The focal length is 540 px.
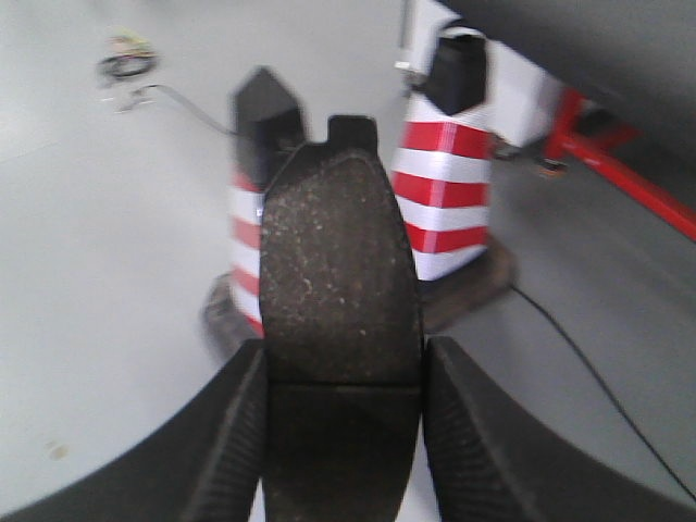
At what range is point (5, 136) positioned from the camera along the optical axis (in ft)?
5.690

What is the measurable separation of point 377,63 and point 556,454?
207.4cm

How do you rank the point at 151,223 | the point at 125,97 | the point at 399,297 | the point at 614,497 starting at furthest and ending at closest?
the point at 125,97 → the point at 151,223 → the point at 399,297 → the point at 614,497

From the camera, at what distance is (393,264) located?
130 mm

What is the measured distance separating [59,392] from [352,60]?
1491 millimetres

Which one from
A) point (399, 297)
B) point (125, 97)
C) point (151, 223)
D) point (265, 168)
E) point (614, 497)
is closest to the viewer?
point (614, 497)

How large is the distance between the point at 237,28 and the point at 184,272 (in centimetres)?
125.6

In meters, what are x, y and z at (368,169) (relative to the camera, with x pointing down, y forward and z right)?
(-0.019, 0.135, 0.005)

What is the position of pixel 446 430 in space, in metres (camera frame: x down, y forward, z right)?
(0.037, 0.106, 0.019)

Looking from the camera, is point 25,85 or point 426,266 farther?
point 25,85

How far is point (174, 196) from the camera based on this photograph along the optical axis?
1.562 m

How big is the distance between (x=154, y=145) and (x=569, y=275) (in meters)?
1.288

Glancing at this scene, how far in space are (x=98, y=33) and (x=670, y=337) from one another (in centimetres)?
223.9

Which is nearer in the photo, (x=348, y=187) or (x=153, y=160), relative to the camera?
(x=348, y=187)

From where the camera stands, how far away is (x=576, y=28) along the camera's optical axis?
0.669 metres

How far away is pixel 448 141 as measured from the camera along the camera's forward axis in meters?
1.021

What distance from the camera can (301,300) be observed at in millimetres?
128

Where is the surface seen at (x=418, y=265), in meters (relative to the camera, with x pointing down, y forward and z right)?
(0.049, 1.205, 0.158)

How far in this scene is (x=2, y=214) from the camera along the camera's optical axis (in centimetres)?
150.8

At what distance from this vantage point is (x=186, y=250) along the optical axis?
1.429 m

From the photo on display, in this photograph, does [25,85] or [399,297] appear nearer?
[399,297]

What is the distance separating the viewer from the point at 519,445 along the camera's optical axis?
0.267 feet

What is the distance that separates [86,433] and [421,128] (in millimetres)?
916
